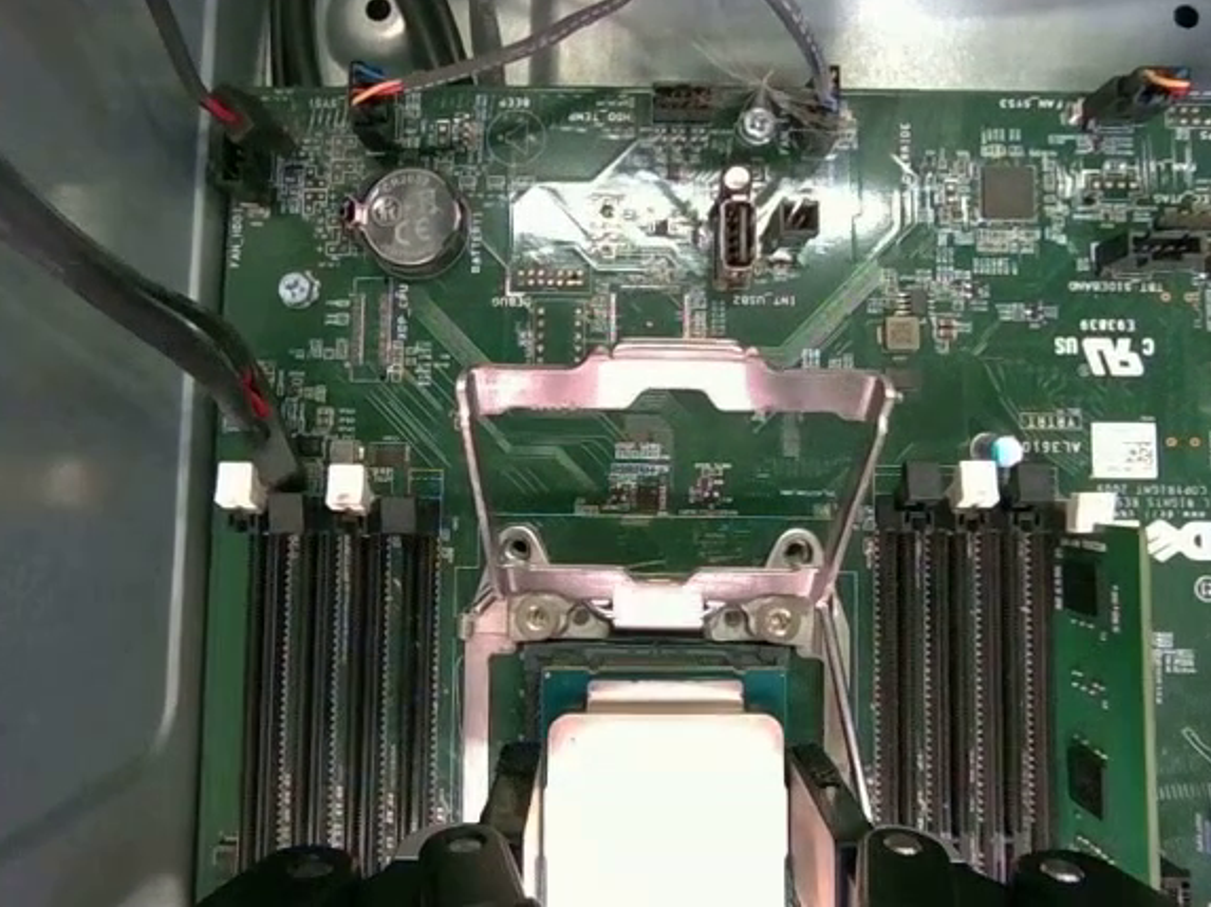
Q1. Can you confirm whether the chip at (1007,182) is wider than 1 in? (yes/no)
A1. No.

Q2. Which way sideways should the chip at (1007,182) move so that it sits halfway across the photo horizontally?
A2. left

